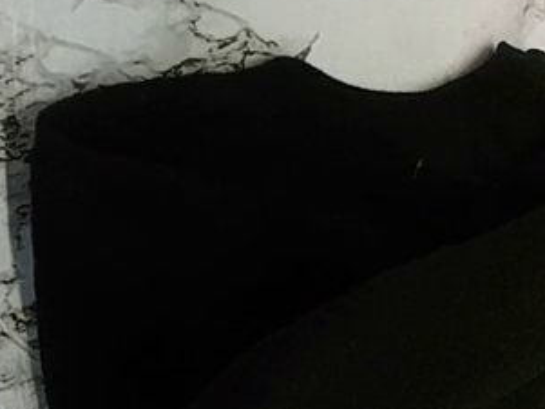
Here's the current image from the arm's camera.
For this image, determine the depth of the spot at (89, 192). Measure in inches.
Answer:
Roughly 5 in from the viewpoint.
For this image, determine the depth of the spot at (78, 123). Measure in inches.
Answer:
Roughly 5 in from the viewpoint.
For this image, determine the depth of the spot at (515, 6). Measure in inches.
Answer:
Roughly 10 in from the viewpoint.
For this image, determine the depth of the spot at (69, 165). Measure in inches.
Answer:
Roughly 5 in from the viewpoint.
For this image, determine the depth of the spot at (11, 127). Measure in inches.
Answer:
Roughly 5 in from the viewpoint.
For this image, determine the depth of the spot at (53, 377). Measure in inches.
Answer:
Roughly 5 in from the viewpoint.
